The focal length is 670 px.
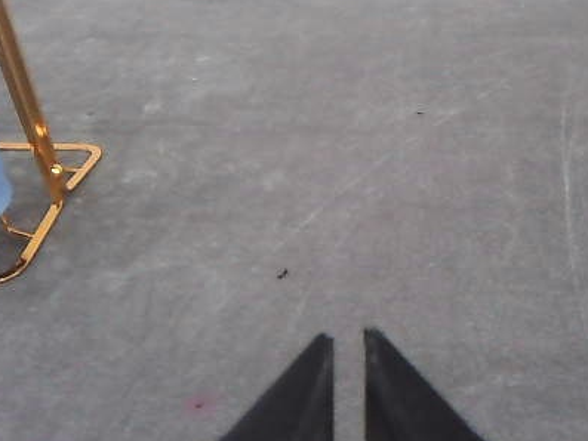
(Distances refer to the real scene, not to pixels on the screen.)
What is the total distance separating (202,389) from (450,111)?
26.3 centimetres

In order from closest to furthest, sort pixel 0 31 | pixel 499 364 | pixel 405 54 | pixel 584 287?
pixel 499 364, pixel 584 287, pixel 0 31, pixel 405 54

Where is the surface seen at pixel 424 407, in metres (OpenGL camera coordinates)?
(0.018, -0.026, -0.095)

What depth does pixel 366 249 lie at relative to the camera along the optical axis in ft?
1.075

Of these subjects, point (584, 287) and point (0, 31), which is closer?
point (584, 287)

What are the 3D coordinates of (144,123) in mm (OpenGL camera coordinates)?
(-99, 65, -453)

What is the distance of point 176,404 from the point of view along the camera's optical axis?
0.857ft

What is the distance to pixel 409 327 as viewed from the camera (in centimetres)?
28.3

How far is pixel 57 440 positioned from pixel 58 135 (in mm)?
246

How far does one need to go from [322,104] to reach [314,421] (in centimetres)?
38.3

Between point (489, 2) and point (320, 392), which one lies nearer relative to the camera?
point (320, 392)

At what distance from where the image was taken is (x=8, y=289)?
0.323 meters

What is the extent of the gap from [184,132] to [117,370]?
20.0 cm

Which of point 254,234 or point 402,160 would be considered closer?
point 254,234

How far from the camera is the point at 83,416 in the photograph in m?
0.260

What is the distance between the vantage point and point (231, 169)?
39.7 centimetres

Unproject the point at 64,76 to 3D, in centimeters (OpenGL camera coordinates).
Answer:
(-17.4, 11.1, -52.5)

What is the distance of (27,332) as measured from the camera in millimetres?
300

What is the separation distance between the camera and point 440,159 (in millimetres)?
391

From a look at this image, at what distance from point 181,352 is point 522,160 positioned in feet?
0.737

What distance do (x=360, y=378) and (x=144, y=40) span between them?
1.352 ft

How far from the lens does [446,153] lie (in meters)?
0.397

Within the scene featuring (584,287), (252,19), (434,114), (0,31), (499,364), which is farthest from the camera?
(252,19)
